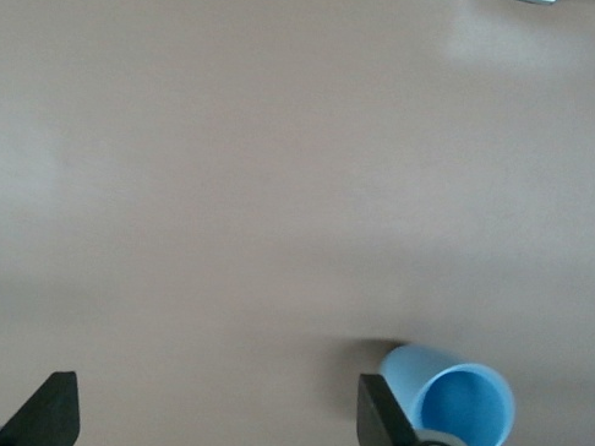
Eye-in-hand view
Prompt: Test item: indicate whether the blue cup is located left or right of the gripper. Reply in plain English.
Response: Right, as far as I can tell.

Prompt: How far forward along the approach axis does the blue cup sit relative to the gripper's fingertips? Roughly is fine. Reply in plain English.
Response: 24 cm or so.

